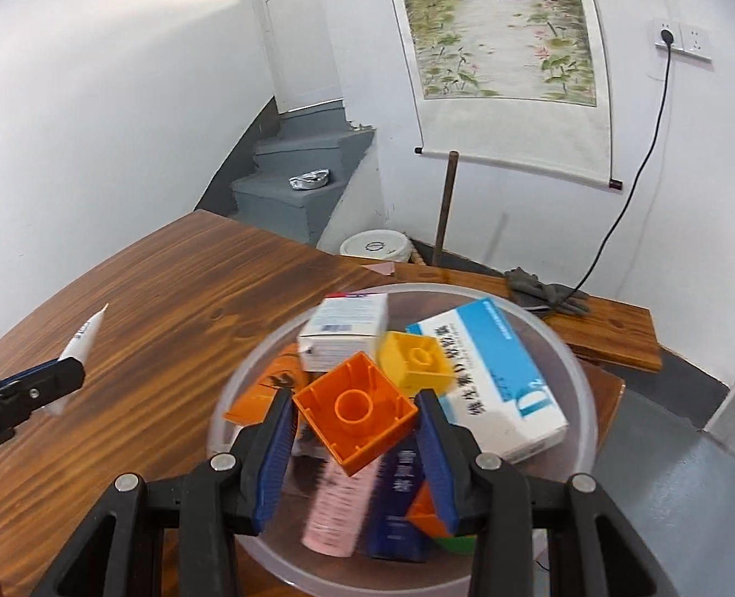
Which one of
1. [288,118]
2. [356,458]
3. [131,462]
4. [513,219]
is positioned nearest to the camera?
[356,458]

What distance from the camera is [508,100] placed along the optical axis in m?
0.855

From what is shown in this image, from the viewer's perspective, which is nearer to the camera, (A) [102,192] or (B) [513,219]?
(B) [513,219]

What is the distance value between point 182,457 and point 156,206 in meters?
1.930

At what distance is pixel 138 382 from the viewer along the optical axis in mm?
275

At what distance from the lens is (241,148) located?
1.877 meters

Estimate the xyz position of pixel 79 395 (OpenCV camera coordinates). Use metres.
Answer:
(-0.331, 0.108, 0.268)

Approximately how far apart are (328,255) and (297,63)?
5.962ft

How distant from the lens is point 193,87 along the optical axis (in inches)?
59.44

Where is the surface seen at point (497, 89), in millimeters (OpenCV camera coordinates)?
(418, -667, 863)

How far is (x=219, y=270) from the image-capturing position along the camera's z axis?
451 millimetres

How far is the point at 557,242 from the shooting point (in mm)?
986

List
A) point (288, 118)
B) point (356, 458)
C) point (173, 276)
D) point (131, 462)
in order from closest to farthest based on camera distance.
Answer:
point (356, 458), point (131, 462), point (173, 276), point (288, 118)

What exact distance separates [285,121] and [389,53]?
110.2cm

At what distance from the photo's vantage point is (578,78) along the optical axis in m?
0.640

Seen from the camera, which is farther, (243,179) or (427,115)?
(243,179)

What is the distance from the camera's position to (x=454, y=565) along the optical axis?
115 mm

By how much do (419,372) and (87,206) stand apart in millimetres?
2051

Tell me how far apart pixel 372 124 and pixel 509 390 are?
58.16 inches

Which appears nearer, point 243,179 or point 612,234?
point 612,234

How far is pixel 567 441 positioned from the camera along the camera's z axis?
0.474 feet

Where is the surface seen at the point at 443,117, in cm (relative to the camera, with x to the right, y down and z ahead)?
(28.3, -66.5, 108.0)

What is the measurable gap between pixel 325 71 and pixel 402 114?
24.86 inches
